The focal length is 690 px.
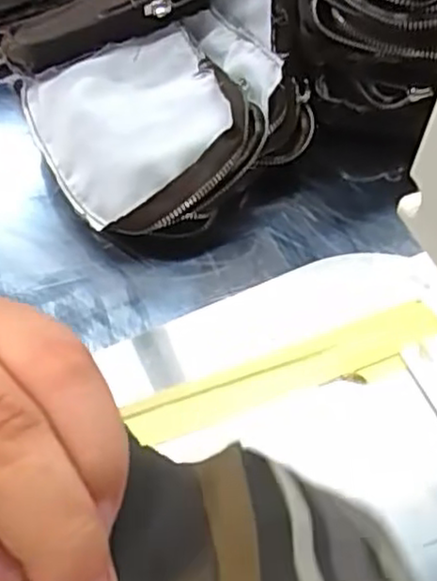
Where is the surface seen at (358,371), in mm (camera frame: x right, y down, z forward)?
(70, 40, 348)

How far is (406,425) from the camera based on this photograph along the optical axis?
0.333 meters

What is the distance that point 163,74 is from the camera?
419mm

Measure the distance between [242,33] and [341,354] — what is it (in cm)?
21.2

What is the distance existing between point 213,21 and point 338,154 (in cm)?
11.8

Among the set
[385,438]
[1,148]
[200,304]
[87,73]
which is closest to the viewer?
[385,438]

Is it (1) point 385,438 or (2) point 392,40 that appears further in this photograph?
(2) point 392,40

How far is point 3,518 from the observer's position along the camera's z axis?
12.6 centimetres

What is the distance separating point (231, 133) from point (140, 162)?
0.170 feet

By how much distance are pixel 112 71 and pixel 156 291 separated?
14.1 centimetres

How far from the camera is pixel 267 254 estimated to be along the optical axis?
0.393m

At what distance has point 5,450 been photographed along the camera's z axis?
0.127 metres

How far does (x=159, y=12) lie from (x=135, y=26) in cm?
1.7

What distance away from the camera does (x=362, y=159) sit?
46.0 centimetres

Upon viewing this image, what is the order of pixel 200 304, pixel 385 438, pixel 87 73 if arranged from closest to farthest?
pixel 385 438 → pixel 200 304 → pixel 87 73

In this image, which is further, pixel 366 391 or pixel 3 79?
pixel 3 79

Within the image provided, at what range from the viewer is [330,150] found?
1.503 ft

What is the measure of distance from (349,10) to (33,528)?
13.53 inches

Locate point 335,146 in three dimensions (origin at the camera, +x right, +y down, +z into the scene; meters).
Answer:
(0.075, -0.093, 0.454)

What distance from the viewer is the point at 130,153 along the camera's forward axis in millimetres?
380

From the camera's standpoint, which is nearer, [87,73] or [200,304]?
[200,304]

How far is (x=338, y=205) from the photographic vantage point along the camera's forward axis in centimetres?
42.3

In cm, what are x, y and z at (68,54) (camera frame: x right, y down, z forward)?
(-9.0, -14.2, 41.2)
